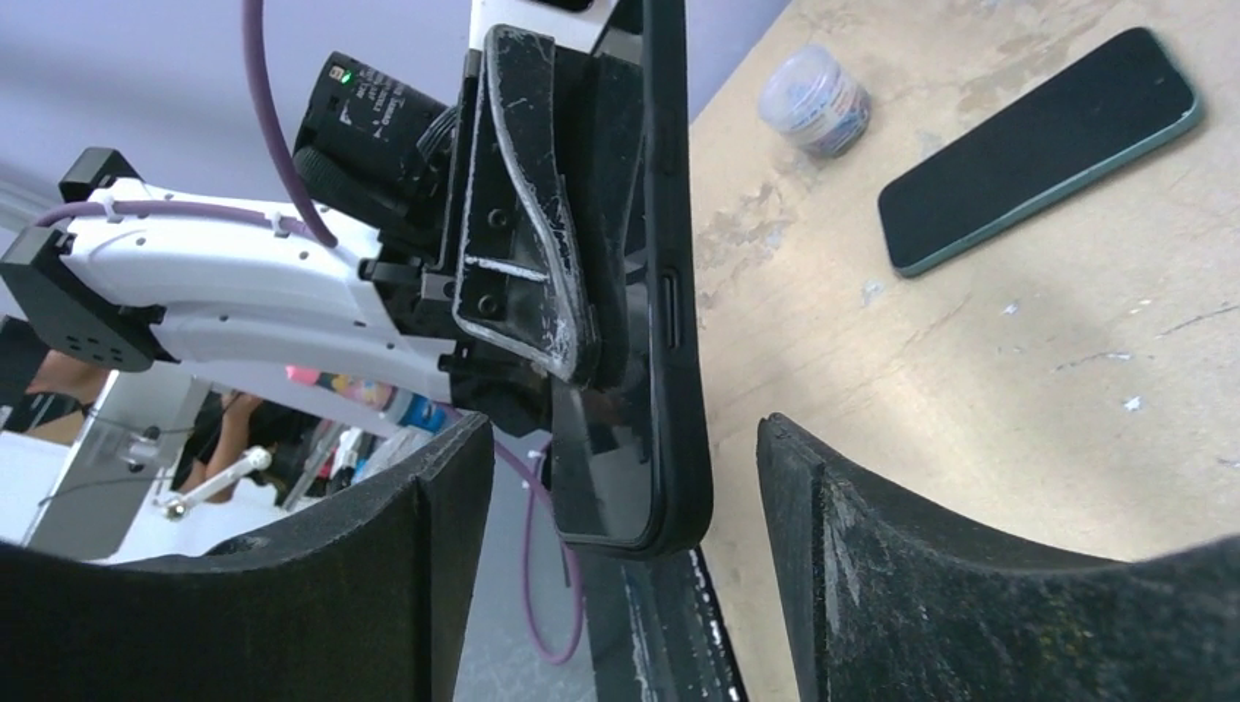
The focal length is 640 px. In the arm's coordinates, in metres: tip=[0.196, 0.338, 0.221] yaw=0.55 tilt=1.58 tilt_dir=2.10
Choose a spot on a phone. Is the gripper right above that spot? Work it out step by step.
Phone: pixel (1117, 103)
Spot straight below the gripper: (1026, 609)
Gap right in the image ≈ 0.129 m
Gap up in the image ≈ 0.194 m
Image right, in the arm's axes = (cos(yaw), sin(yaw)) = (cos(0.55), sin(0.55)) = (0.853, 0.523)
Image up, in the arm's axes = (-sin(yaw), cos(yaw)) = (-0.523, 0.853)
Move = gap right * image right + gap up * image up = 0.129 * (0.853, 0.523) + 0.194 * (-0.523, 0.853) = (0.009, 0.233) m
Target = tip + move = (0.196, 0.338) + (0.009, 0.233) = (0.205, 0.571) m
Distance to move = sqrt(0.009^2 + 0.233^2) = 0.233 m
Lined up (within 0.02 m)? 0.233 >= 0.02, so no
